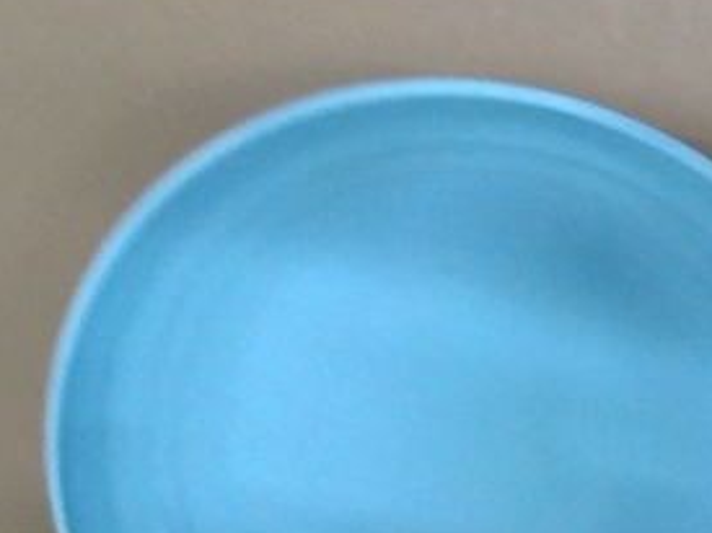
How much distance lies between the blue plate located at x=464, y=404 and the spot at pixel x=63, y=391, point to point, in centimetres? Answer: 9.1 cm.
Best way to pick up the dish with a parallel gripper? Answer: Pinch the raised rim with one jaw inside and one outside, then lift slowly while keeping it level.
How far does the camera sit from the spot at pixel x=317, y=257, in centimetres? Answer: 23.6 cm.
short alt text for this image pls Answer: Close-up of an empty blue dish on a brownish surface
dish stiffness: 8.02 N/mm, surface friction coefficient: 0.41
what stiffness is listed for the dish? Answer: The dish stiffness is listed as 8.02 N/mm.
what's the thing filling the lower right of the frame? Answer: It's a round, shallow blue dish with a raised rim, like a plate or bowl.
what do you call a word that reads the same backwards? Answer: A palindrome
